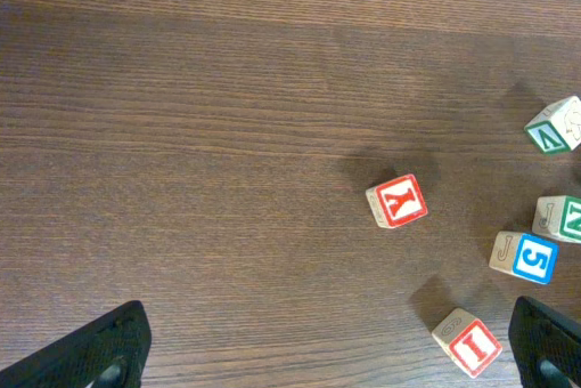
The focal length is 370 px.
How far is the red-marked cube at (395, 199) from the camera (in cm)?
25.2
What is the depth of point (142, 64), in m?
0.271
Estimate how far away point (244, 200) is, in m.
0.272
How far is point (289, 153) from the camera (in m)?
0.278
